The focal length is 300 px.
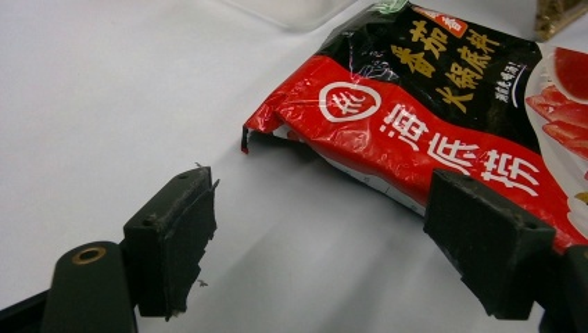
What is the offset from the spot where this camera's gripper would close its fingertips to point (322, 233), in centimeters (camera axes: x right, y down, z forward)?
(0.2, 2.1, 1.3)

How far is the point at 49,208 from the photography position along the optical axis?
5.16 inches

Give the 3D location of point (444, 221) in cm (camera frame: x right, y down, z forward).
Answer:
(4.1, 1.5, 8.3)

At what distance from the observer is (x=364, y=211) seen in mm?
134

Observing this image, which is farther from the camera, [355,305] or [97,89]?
[97,89]

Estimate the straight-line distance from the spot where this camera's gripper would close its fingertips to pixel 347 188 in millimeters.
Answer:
31

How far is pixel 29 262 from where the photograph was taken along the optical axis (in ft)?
0.385

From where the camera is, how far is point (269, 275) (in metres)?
0.116

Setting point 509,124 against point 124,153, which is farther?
point 124,153

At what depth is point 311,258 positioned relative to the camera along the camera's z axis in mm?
121

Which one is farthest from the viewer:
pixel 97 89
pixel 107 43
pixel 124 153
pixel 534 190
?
pixel 107 43

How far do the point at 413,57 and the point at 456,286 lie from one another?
0.108 metres

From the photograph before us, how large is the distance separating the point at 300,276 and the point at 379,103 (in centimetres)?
7.8

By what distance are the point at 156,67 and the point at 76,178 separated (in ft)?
0.284

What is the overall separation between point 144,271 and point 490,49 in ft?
0.649

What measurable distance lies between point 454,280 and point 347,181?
59mm

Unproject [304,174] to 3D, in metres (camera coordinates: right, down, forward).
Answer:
(0.005, 0.004, 0.145)

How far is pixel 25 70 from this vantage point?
0.616 feet

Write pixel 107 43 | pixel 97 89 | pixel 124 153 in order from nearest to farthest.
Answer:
pixel 124 153 → pixel 97 89 → pixel 107 43

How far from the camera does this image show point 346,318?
108 mm

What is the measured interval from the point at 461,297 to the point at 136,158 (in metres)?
0.155

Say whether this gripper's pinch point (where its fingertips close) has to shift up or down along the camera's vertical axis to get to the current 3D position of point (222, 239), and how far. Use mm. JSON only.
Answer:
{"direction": "down", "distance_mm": 23}

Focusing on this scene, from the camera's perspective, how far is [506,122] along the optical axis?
0.423 feet

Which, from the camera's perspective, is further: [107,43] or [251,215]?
[107,43]

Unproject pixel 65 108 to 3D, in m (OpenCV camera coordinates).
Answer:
(-0.128, -0.033, 0.168)

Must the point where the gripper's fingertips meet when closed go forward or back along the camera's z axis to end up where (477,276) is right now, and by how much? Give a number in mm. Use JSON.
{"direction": "back", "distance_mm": 42}

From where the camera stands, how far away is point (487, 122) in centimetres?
12.9
